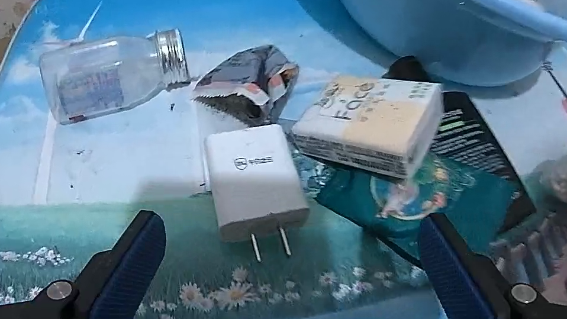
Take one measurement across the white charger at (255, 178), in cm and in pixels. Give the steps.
Actual size ≈ 4.8 cm
Endpoints: (246, 128), (267, 234)
Apparent size = √((267 − 246)² + (234 − 128)²) = 108 px
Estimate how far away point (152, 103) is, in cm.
19.7
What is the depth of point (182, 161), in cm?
17.8
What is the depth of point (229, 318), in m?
0.135
